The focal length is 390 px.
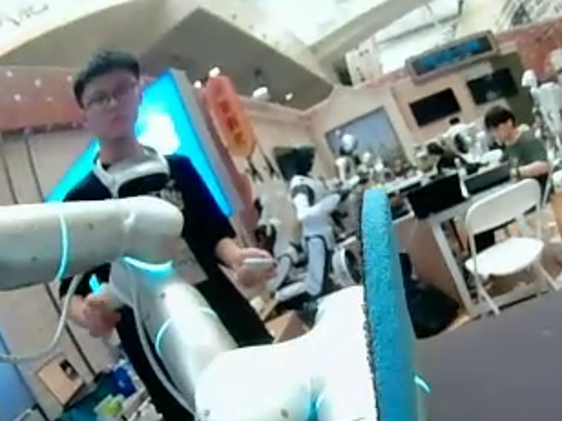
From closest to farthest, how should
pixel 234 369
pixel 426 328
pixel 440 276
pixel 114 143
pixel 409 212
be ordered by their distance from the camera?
pixel 234 369 → pixel 114 143 → pixel 426 328 → pixel 440 276 → pixel 409 212

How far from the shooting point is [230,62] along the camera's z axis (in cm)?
644.8

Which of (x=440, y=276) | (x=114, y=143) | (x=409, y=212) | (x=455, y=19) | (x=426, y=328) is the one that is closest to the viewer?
(x=114, y=143)

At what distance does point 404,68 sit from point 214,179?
6391 mm

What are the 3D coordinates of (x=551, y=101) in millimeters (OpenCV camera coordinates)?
(3152, -1583, 3810)

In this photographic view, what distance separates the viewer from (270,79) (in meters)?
7.206

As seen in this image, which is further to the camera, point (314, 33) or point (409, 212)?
point (314, 33)

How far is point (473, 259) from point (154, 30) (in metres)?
5.434

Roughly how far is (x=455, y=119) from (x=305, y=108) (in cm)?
299.7

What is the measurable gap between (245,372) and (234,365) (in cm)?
1.5

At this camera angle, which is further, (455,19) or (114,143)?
(455,19)

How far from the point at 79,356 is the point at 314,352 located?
2.495 meters

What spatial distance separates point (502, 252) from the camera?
1774 mm

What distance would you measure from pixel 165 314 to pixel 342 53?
7486 millimetres

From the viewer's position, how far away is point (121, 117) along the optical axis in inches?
37.41

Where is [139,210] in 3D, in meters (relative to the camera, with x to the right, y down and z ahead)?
(-0.220, -0.010, 0.567)

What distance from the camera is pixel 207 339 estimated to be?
446mm

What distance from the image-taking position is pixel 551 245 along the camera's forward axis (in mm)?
1966

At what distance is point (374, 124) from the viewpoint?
692.8cm

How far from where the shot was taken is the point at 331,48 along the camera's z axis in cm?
704.8

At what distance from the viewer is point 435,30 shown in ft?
21.395

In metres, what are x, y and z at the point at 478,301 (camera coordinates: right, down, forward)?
(1.150, 0.517, 1.983)

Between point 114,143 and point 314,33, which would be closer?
point 114,143
